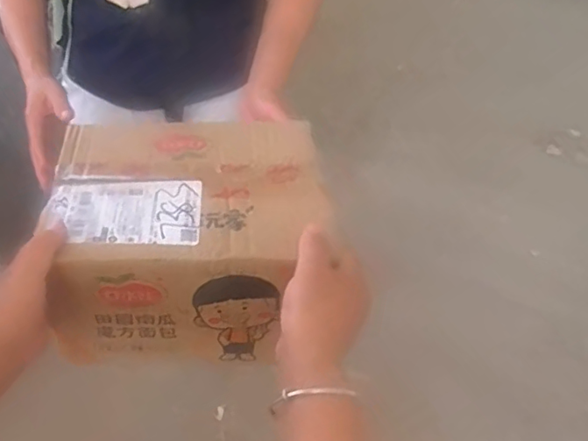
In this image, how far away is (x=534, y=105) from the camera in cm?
249.8

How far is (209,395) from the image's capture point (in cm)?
141.6

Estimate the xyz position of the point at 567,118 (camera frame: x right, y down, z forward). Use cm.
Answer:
(100.0, -37.8, 243.7)

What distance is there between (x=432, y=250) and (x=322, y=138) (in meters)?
0.486

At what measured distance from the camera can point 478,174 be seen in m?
2.288

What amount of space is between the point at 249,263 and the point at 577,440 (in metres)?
1.315

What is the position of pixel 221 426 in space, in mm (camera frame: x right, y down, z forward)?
(-184, 515, 1380)

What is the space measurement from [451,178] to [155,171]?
183.1cm

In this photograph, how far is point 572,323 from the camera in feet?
5.778

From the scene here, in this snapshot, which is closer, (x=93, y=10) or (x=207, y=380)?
(x=93, y=10)

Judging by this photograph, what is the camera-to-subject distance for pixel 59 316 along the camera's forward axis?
478 millimetres

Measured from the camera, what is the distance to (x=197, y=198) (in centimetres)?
48.4

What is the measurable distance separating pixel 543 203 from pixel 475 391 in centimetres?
89.2

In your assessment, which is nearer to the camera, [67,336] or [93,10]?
[67,336]

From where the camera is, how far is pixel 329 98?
2.192 meters

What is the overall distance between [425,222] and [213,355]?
0.835 metres

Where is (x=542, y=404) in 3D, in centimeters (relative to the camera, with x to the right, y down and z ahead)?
(58.9, 45.6, 152.8)

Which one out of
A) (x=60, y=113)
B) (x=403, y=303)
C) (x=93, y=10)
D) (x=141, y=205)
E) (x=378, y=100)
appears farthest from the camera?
(x=378, y=100)

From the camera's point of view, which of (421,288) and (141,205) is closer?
(141,205)

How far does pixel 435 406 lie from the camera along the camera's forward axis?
144.9cm

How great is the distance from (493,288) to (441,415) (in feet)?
1.631

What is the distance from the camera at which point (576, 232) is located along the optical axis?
80.96 inches

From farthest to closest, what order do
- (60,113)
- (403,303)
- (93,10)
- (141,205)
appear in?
1. (403,303)
2. (93,10)
3. (60,113)
4. (141,205)
